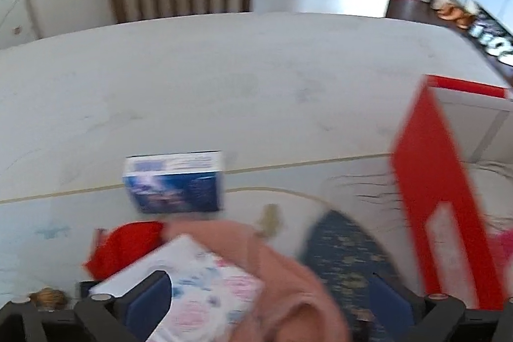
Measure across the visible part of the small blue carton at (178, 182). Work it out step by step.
Physical span ≈ 7.6 cm
Endpoints: (124, 184), (221, 182)
Span in the image = √((221 − 124)² + (184 − 182)²) = 97 px
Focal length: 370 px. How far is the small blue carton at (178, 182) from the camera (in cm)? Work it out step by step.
Depth = focal length × physical span / span in the image = 370 × 7.6 / 97 = 29.0 cm
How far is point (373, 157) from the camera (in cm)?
36.2
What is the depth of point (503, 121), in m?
0.311
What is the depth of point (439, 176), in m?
0.252
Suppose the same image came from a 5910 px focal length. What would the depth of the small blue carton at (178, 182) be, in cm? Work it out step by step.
Depth = focal length × physical span / span in the image = 5910 × 7.6 / 97 = 463.1 cm
